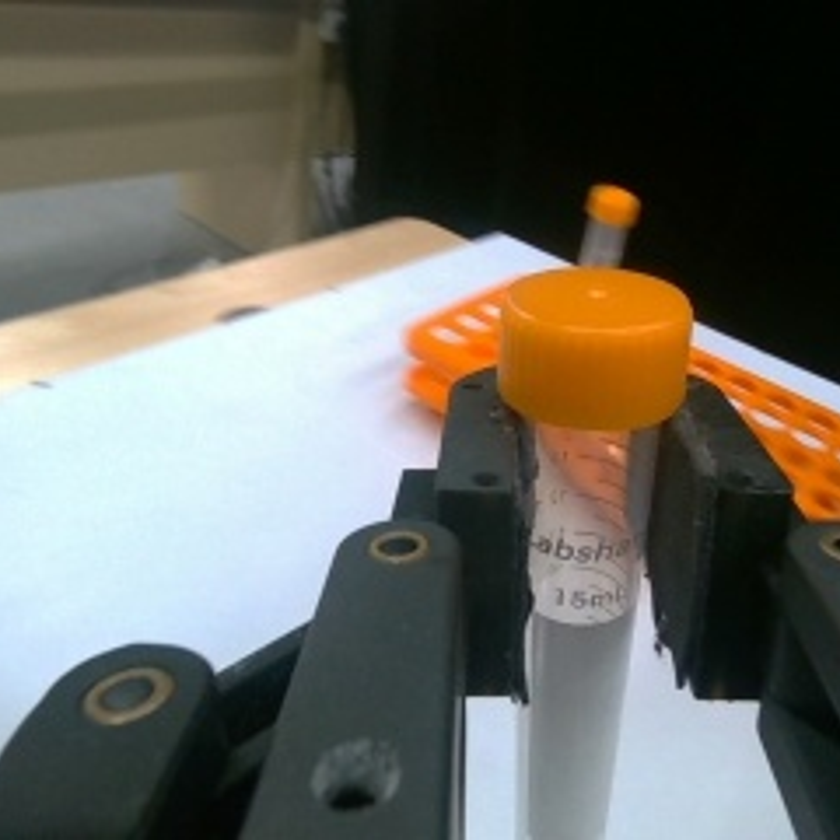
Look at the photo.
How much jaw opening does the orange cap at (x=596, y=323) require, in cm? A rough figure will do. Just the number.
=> 2
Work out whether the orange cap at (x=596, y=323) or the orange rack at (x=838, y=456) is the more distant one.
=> orange rack
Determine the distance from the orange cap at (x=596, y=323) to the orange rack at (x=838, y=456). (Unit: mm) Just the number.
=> 327
